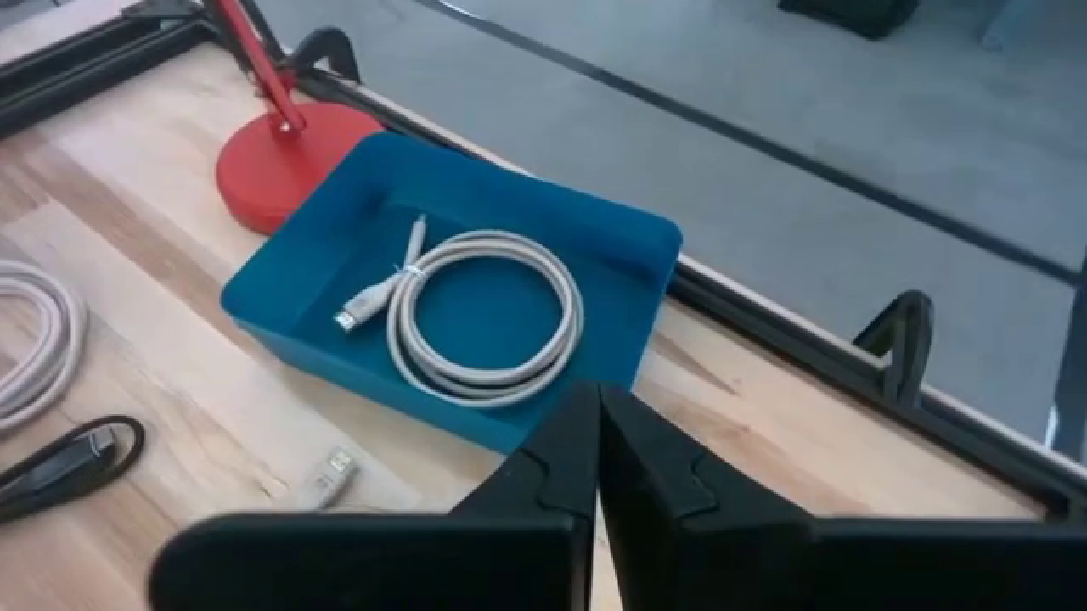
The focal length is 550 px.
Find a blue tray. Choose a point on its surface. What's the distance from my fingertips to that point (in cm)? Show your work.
Where the fingertips would meet: at (599, 402), depth ≈ 10.9 cm
Blue tray: at (488, 304), depth ≈ 41.8 cm
Ahead = object depth - fingertip depth = 41.8 - 10.9 = 30.9 cm
Right of the fingertips ≈ -5.4 cm
Down from the fingertips ≈ -2.1 cm
Total distance = √(ahead² + right² + down²) = √(30.9² + (-5.4)² + (-2.1)²) = 31.4 cm
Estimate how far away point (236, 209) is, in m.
0.445
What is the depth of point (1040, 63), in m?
2.302
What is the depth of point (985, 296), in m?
1.586
